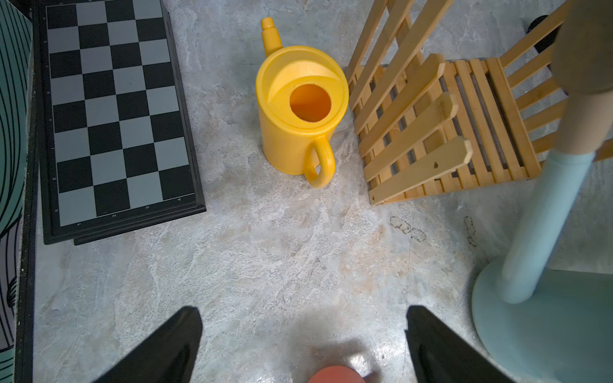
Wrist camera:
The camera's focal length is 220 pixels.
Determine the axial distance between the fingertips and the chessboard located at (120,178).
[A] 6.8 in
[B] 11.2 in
[A]

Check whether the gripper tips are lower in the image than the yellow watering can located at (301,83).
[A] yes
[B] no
[A]

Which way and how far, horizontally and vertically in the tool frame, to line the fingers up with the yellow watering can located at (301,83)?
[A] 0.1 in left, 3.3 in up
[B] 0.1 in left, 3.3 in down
[A]

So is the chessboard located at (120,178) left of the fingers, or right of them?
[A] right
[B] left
[B]

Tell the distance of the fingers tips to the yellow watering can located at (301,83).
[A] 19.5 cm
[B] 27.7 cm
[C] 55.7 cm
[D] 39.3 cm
[A]

